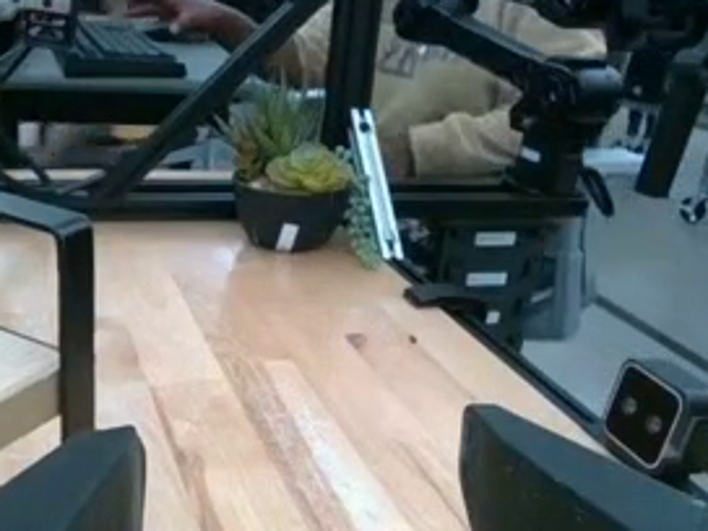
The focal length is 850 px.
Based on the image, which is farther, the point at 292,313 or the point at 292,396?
the point at 292,313

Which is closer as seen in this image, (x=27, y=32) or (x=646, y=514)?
(x=646, y=514)

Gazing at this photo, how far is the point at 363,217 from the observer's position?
0.74 metres

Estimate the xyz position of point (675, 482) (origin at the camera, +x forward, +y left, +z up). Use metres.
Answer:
(0.438, -0.155, -0.107)

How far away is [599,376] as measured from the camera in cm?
250.9

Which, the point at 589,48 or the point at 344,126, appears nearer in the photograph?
the point at 344,126

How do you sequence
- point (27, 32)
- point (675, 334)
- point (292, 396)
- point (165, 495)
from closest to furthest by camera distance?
point (165, 495) < point (292, 396) < point (27, 32) < point (675, 334)

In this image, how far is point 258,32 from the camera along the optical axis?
73.7 cm

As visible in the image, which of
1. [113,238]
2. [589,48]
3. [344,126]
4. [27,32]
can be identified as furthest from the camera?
[589,48]

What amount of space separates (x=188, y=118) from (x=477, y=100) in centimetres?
35.8

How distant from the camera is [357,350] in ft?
1.81

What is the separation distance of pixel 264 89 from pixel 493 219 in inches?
10.94

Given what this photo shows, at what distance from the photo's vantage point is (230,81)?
29.15 inches

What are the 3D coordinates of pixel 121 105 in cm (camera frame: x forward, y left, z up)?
(103.1, 29.3, 20.1)

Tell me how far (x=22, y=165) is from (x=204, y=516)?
54.3cm

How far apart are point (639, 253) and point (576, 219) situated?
2.86m

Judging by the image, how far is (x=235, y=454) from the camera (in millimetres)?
418

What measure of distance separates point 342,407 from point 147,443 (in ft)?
0.38

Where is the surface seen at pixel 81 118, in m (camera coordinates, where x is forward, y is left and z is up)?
(1.025, 0.342, 0.186)

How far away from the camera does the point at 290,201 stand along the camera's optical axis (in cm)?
67.7

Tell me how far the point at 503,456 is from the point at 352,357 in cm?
44.5

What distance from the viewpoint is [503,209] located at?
877 millimetres

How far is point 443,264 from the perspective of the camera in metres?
0.87
